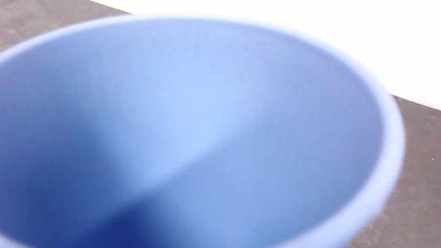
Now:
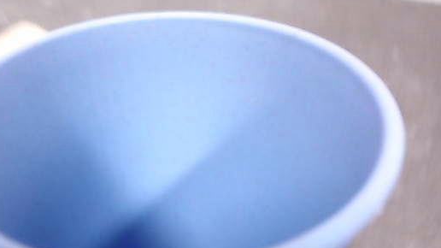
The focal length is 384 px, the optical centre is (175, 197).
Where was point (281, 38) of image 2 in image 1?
moved
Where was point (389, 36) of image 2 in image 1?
hidden
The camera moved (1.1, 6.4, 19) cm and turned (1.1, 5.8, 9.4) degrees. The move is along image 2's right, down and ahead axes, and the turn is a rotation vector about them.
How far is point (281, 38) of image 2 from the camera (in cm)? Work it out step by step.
Same point in image 1: it moved, so can't triangulate
Depth ≈ 9.0 cm
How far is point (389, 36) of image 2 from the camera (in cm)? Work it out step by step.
Same point in image 1: hidden, so can't triangulate
Depth ≈ 45.8 cm
